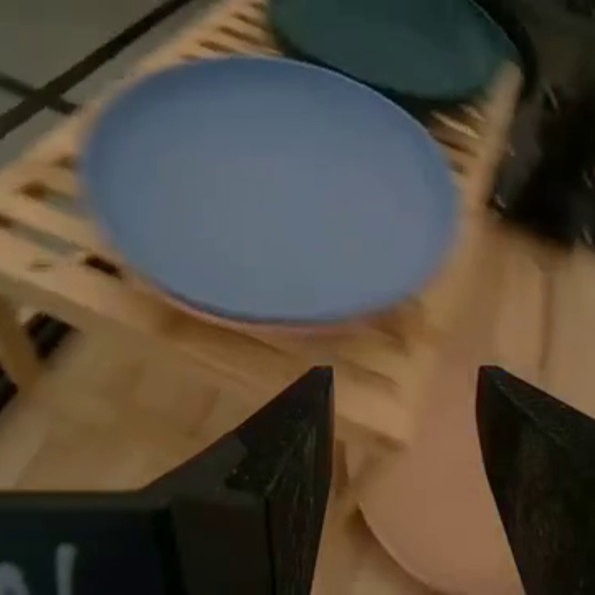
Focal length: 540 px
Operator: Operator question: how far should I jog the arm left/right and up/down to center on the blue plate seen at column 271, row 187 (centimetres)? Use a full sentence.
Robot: The sideways and vertical offset from the gripper's axis to the blue plate seen at column 271, row 187 is 6.3 cm to the left and 1.5 cm up.
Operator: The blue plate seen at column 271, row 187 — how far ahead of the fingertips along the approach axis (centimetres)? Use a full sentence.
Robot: The remaining forward travel before the fingers are even with the blue plate seen at column 271, row 187 is 20.4 cm.
